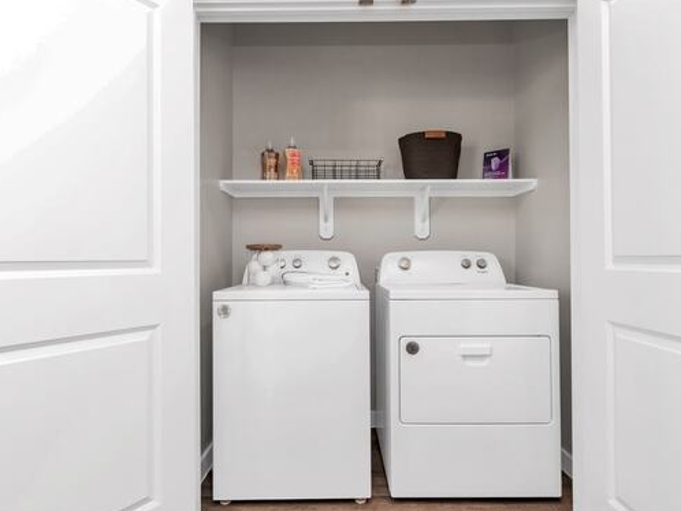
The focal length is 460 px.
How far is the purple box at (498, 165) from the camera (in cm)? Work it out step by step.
Opposite edges: (496, 149), (496, 179)
True size ≈ 14.7 cm
Apparent size = 179 − 149 = 30 px
Distance from the camera = focal length × true size ÷ apparent size = 460 × 14.7 ÷ 30 = 225.4 cm
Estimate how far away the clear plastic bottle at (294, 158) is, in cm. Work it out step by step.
Opposite edges: (293, 136), (293, 180)
True size ≈ 20.9 cm
Apparent size = 180 − 136 = 44 px
Distance from the camera = focal length × true size ÷ apparent size = 460 × 20.9 ÷ 44 = 218.5 cm
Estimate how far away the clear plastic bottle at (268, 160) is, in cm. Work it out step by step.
Opposite edges: (270, 144), (270, 180)
True size ≈ 17.5 cm
Apparent size = 180 − 144 = 36 px
Distance from the camera = focal length × true size ÷ apparent size = 460 × 17.5 ÷ 36 = 223.6 cm
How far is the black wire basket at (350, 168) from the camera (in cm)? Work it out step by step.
Opposite edges: (310, 168), (381, 169)
True size ≈ 36.4 cm
Apparent size = √((381 − 310)² + (169 − 168)²) = 71 px
Distance from the camera = focal length × true size ÷ apparent size = 460 × 36.4 ÷ 71 = 235.8 cm
